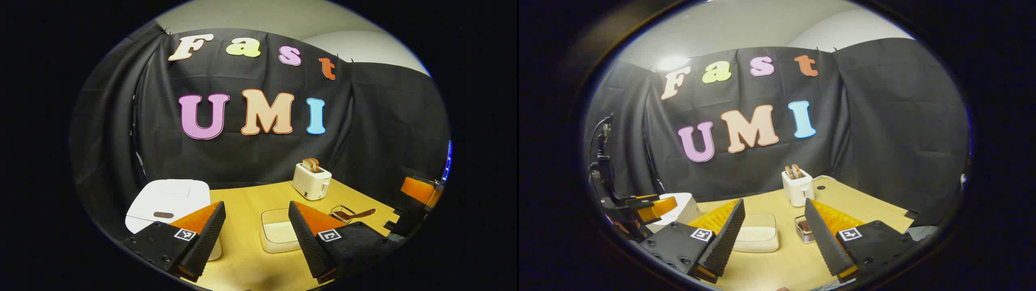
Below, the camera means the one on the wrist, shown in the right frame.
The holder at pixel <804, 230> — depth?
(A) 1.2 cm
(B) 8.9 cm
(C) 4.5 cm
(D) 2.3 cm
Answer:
B
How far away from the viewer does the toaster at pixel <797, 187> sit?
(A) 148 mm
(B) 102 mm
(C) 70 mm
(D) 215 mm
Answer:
A
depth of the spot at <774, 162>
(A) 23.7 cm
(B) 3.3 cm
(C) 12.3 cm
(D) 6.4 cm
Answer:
A
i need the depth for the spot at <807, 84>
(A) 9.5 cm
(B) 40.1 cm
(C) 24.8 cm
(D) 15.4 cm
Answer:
C
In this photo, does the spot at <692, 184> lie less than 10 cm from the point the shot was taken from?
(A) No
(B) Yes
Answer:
A
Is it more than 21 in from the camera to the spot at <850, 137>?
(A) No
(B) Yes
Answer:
A
